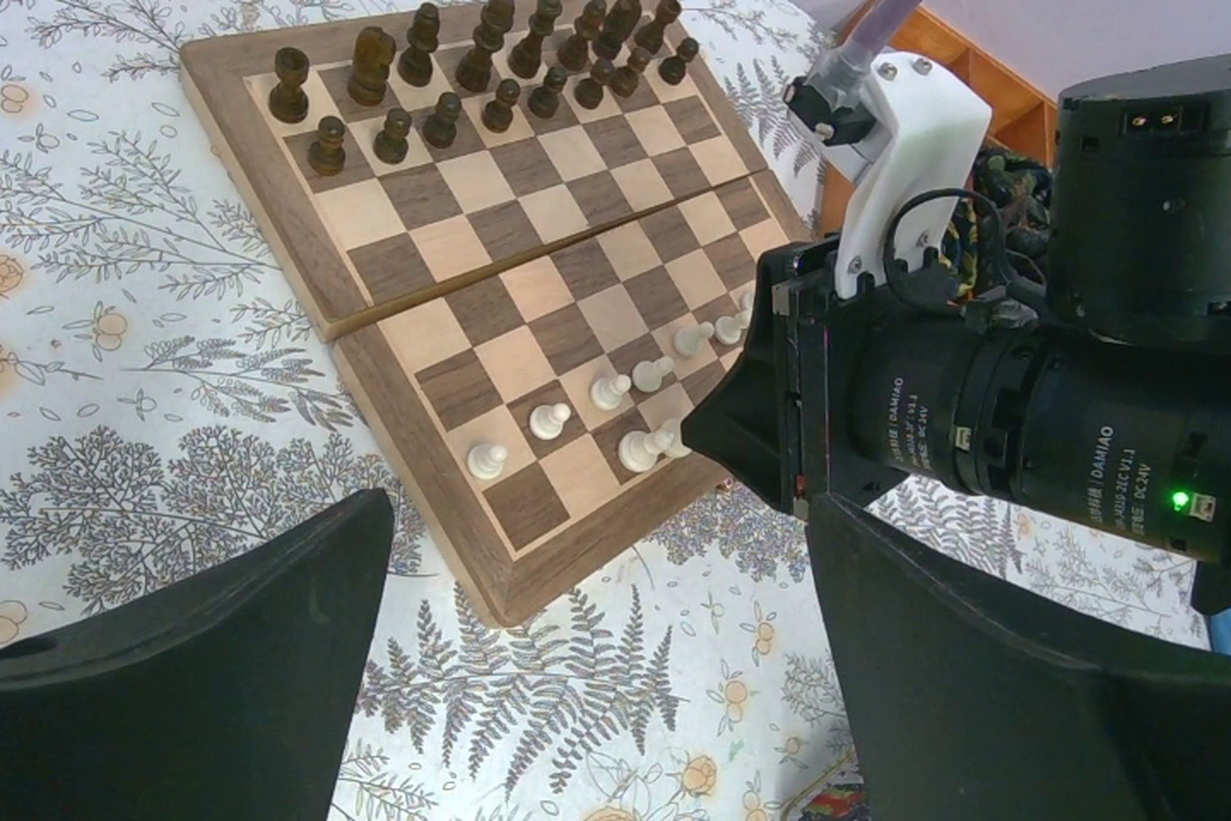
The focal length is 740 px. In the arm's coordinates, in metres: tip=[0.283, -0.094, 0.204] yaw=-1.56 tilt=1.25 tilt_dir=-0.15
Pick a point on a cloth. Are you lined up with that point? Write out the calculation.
Cloth: at (123, 426)
Where the gripper would land if it went straight down: (411, 602)
Error right in the image ~ -0.119 m
Error up in the image ~ 0.063 m
Image right, in the arm's axes = (cos(yaw), sin(yaw)) = (cos(-1.56), sin(-1.56)) = (0.011, -1.000)
Image up, in the arm's axes = (-sin(yaw), cos(yaw)) = (1.000, 0.011)
Move = error right * image right + error up * image up = -0.119 * (0.011, -1.000) + 0.063 * (1.000, 0.011) = (0.062, 0.120) m
New position = tip + move = (0.283, -0.094) + (0.062, 0.120) = (0.345, 0.026) m
Distance to move = sqrt(0.062**2 + 0.120**2) = 0.135 m
Lined up (within 0.02 m)? 0.135 >= 0.02, so no
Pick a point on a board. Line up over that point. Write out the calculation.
Board: at (385, 235)
Where the gripper would land if it went straight down: (411, 602)
Error right in the image ~ -0.032 m
Error up in the image ~ 0.159 m
Image right, in the arm's axes = (cos(yaw), sin(yaw)) = (cos(-1.56), sin(-1.56)) = (0.011, -1.000)
Image up, in the arm's axes = (-sin(yaw), cos(yaw)) = (1.000, 0.011)
Move = error right * image right + error up * image up = -0.032 * (0.011, -1.000) + 0.159 * (1.000, 0.011) = (0.159, 0.034) m
New position = tip + move = (0.283, -0.094) + (0.159, 0.034) = (0.442, -0.060) m
Distance to move = sqrt(0.159**2 + 0.034**2) = 0.163 m
Lined up before the move (within 0.02 m)? 0.163 >= 0.02, so no
